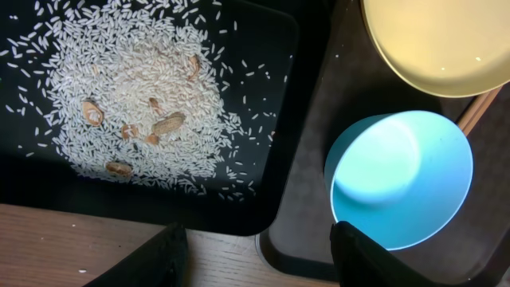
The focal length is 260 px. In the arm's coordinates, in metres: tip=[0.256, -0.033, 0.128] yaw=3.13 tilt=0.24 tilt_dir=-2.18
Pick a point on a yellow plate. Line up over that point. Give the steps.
Yellow plate: at (441, 38)
Going straight down, the gripper lands at: (234, 143)
Gap right in the image ~ 0.178 m
Gap up in the image ~ 0.090 m
Image right, in the arm's axes = (cos(yaw), sin(yaw)) = (cos(3.13), sin(3.13)) = (-1.000, 0.012)
Image up, in the arm's axes = (-sin(yaw), cos(yaw)) = (-0.012, -1.000)
Move = gap right * image right + gap up * image up = 0.178 * (-1.000, 0.012) + 0.090 * (-0.012, -1.000) = (-0.179, -0.088) m
New position = tip + move = (0.256, -0.033) + (-0.179, -0.088) = (0.077, -0.121) m
Length of the move = sqrt((-0.179)**2 + (-0.088)**2) = 0.199 m
Lined up already (within 0.02 m)? 0.199 >= 0.02, so no
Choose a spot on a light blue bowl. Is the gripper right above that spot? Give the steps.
Light blue bowl: at (399, 167)
Going straight down, the gripper lands at: (234, 143)
Gap right in the image ~ 0.157 m
Gap up in the image ~ -0.026 m
Image right, in the arm's axes = (cos(yaw), sin(yaw)) = (cos(3.13), sin(3.13)) = (-1.000, 0.012)
Image up, in the arm's axes = (-sin(yaw), cos(yaw)) = (-0.012, -1.000)
Move = gap right * image right + gap up * image up = 0.157 * (-1.000, 0.012) + (-0.026) * (-0.012, -1.000) = (-0.157, 0.028) m
New position = tip + move = (0.256, -0.033) + (-0.157, 0.028) = (0.099, -0.005) m
Length of the move = sqrt((-0.157)**2 + 0.028**2) = 0.159 m
Lined up (within 0.02 m)? 0.159 >= 0.02, so no
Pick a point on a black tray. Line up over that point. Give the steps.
Black tray: at (284, 26)
Going straight down, the gripper lands at: (234, 143)
Gap right in the image ~ 0.040 m
Gap up in the image ~ 0.094 m
Image right, in the arm's axes = (cos(yaw), sin(yaw)) = (cos(3.13), sin(3.13)) = (-1.000, 0.012)
Image up, in the arm's axes = (-sin(yaw), cos(yaw)) = (-0.012, -1.000)
Move = gap right * image right + gap up * image up = 0.040 * (-1.000, 0.012) + 0.094 * (-0.012, -1.000) = (-0.041, -0.094) m
New position = tip + move = (0.256, -0.033) + (-0.041, -0.094) = (0.215, -0.127) m
Length of the move = sqrt((-0.041)**2 + (-0.094)**2) = 0.103 m
Lined up already (within 0.02 m)? 0.103 >= 0.02, so no
